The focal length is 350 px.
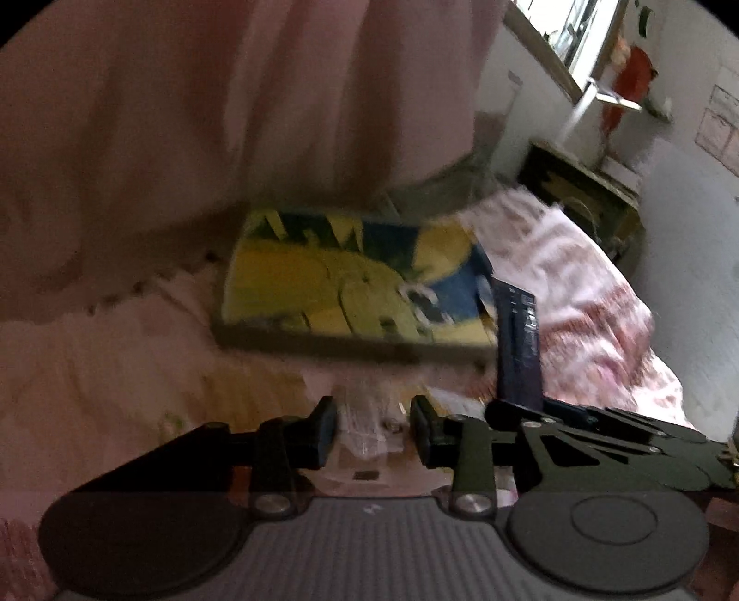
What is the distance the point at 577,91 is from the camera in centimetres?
85.8

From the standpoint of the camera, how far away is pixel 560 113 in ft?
2.94

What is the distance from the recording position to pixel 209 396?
0.24 m

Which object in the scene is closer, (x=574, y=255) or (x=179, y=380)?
(x=179, y=380)

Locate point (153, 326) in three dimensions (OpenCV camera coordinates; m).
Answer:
(-0.209, 0.004, 0.277)

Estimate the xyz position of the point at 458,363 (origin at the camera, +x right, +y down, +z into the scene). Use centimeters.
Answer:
(9.5, 4.7, 38.0)

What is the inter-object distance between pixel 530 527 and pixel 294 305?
35.2cm

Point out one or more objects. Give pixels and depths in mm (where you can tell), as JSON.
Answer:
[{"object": "tray", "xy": [323, 342], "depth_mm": 322}, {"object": "clear wrapper", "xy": [369, 427]}]

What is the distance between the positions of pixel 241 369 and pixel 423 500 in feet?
0.82

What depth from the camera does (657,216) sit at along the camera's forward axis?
1389 millimetres

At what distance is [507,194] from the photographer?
65.9cm

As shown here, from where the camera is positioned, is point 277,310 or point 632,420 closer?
point 632,420

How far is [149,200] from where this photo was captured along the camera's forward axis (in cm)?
32.7

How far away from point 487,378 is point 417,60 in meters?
0.42

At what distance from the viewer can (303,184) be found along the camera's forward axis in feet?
1.56

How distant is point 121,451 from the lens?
17.7 centimetres

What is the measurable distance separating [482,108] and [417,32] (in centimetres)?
44.3

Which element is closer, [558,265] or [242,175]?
[242,175]
